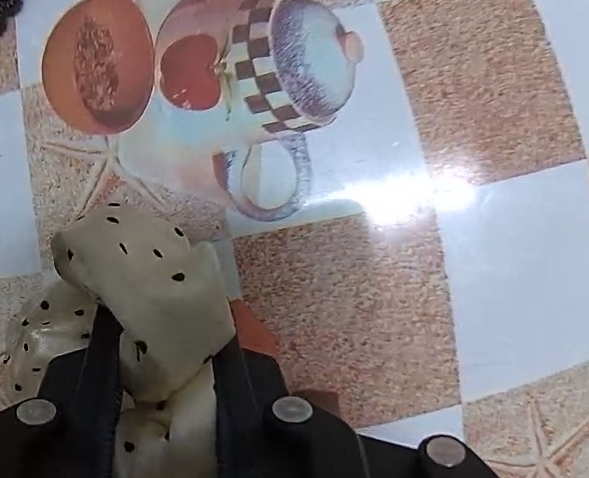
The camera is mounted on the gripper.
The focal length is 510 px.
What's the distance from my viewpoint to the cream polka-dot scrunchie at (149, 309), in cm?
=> ~8.8 centimetres
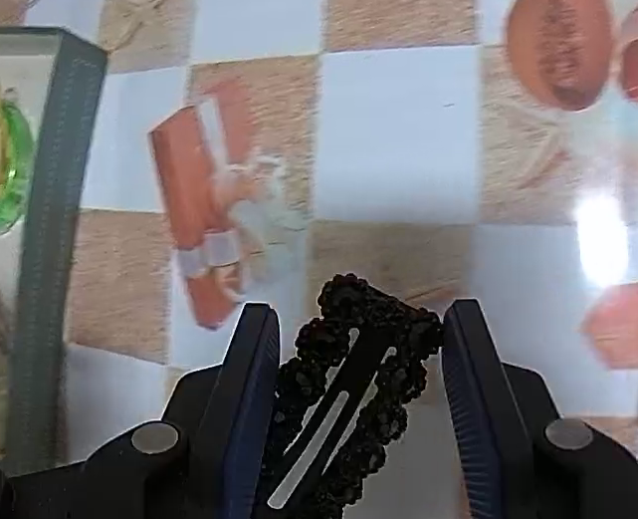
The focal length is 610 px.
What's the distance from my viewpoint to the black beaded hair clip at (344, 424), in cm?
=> ~12.5 centimetres
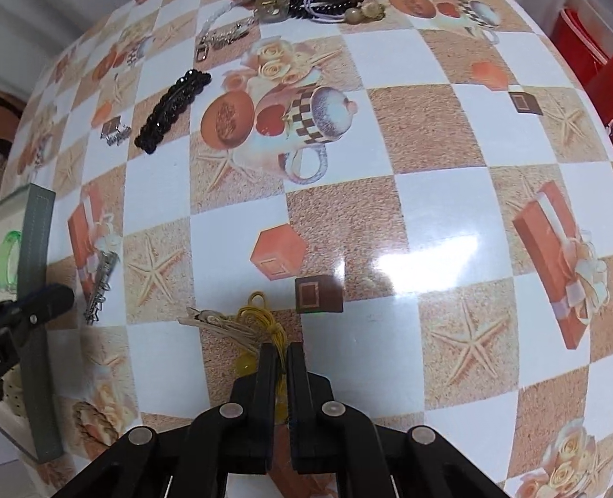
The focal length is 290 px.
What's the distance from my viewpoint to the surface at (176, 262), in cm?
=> ~17.9 centimetres
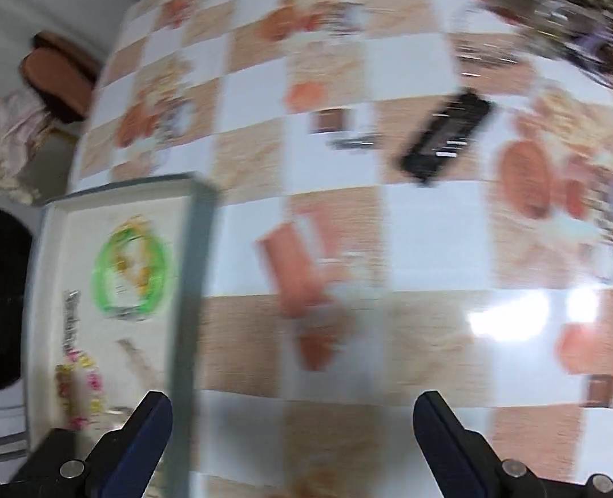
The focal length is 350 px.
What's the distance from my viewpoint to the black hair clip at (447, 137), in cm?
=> ~20.4 centimetres
